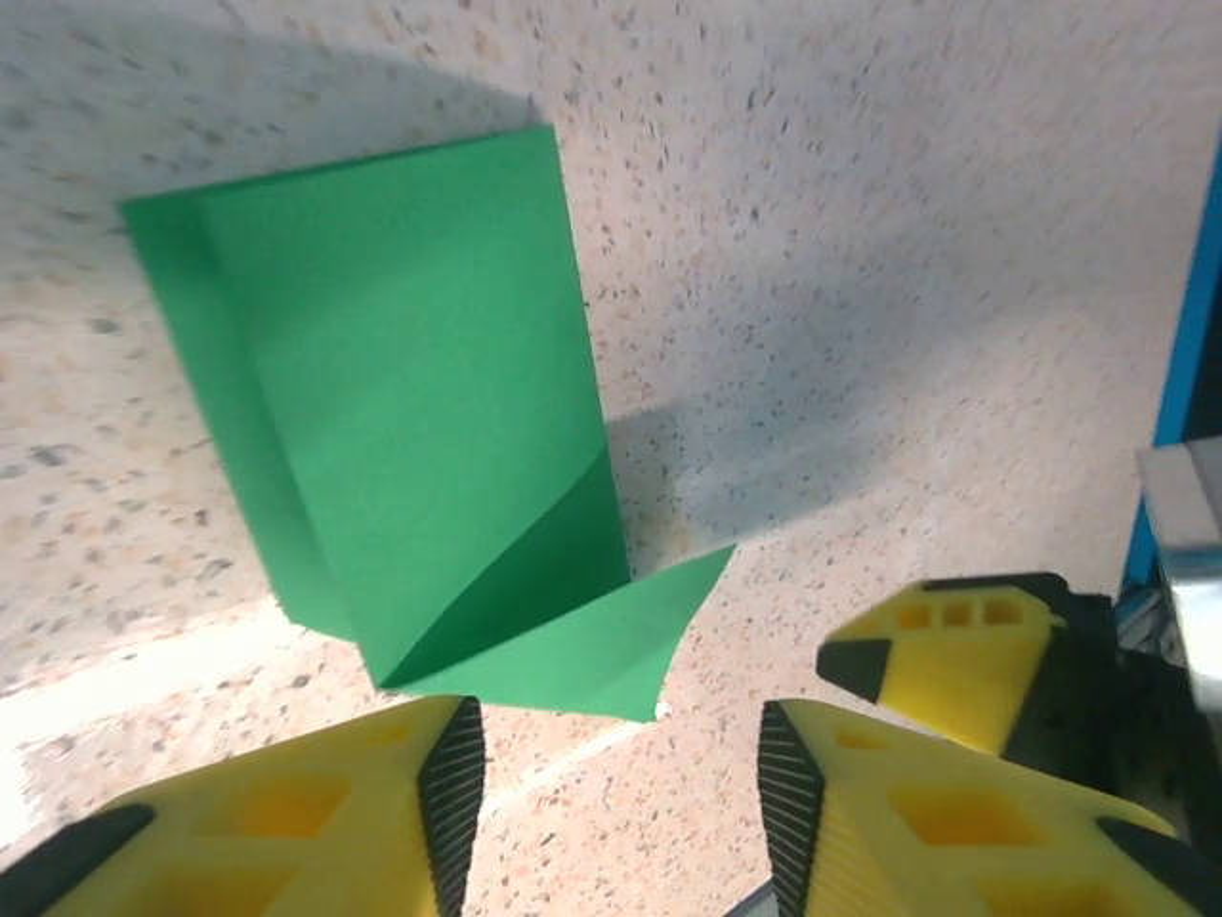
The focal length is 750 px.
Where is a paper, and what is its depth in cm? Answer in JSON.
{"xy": [375, 316], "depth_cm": 13.8}
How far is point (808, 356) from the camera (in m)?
0.260
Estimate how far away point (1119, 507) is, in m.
0.493
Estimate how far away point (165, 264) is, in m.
0.132
